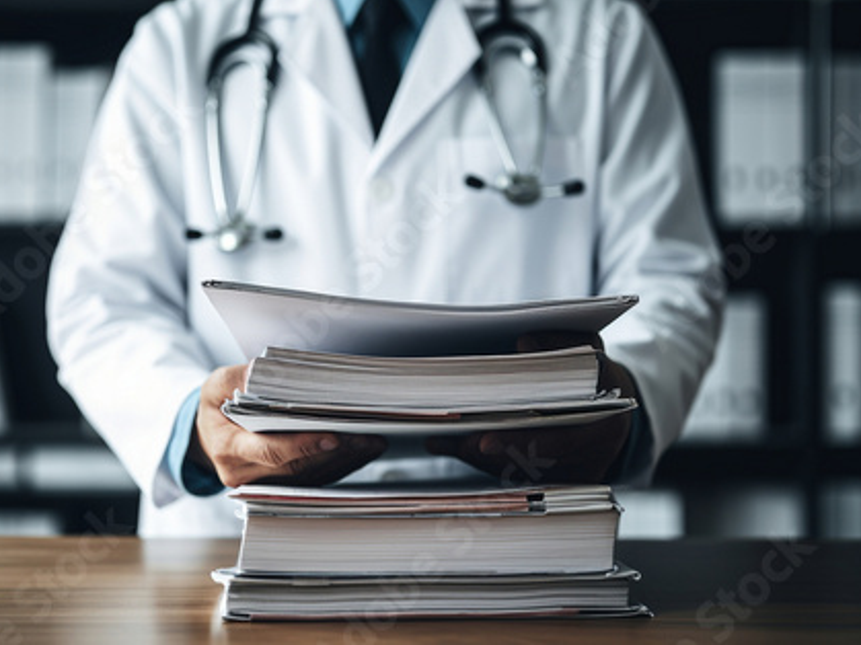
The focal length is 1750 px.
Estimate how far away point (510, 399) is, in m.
1.334
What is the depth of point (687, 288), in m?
1.891
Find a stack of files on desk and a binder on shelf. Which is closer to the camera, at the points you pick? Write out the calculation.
Stack of files on desk: at (428, 555), depth ≈ 135.7 cm
Binder on shelf: at (759, 138), depth ≈ 284.8 cm
Compare the depths: 135.7 < 284.8
Closer: stack of files on desk
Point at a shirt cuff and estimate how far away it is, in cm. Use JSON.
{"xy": [179, 452], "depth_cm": 166.3}
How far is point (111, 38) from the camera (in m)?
3.047
